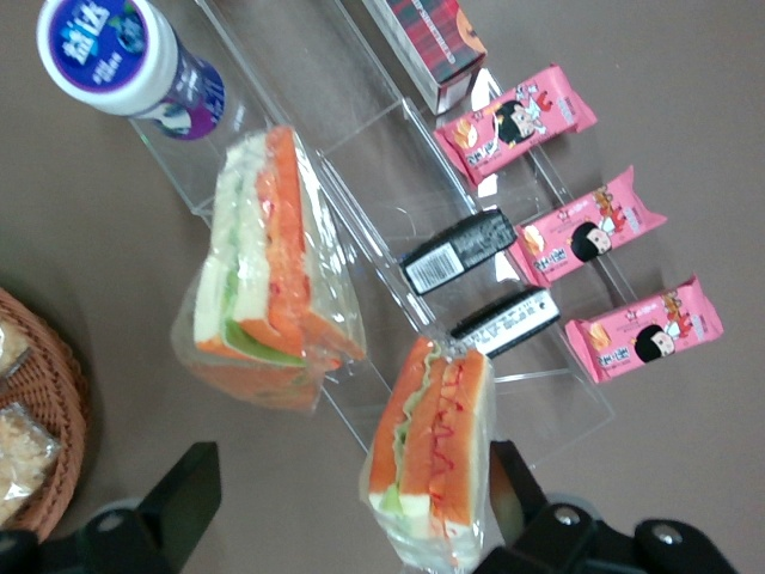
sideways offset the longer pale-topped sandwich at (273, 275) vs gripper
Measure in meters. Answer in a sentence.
The side-to-side move that centers the gripper on the longer pale-topped sandwich at (273, 275) is 0.040 m left.
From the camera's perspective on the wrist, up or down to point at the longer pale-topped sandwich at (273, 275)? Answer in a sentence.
Pointing the TCP at the longer pale-topped sandwich at (273, 275) means moving it in the image up.
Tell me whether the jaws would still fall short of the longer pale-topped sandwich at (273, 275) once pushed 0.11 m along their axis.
No
